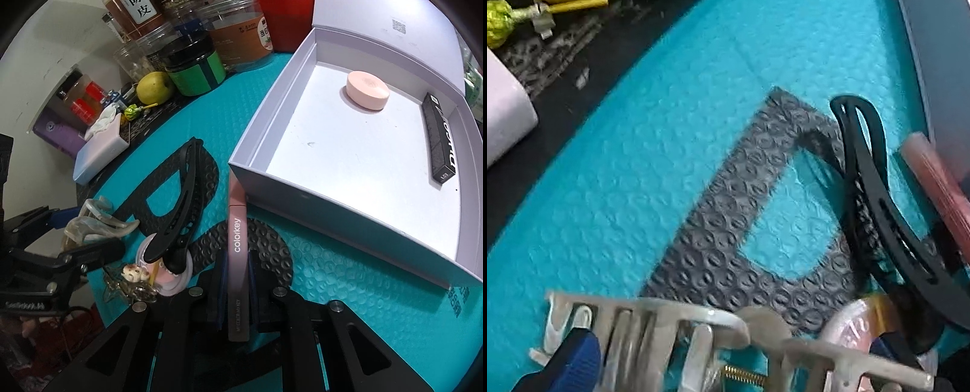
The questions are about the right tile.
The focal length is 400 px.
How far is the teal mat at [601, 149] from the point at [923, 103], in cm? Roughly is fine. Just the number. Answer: 17
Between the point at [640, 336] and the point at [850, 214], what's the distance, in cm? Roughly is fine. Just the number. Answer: 10
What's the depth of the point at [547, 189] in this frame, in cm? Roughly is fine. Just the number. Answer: 16
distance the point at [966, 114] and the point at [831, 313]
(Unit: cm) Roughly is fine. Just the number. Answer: 11
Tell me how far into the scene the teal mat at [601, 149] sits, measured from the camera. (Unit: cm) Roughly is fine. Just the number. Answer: 17
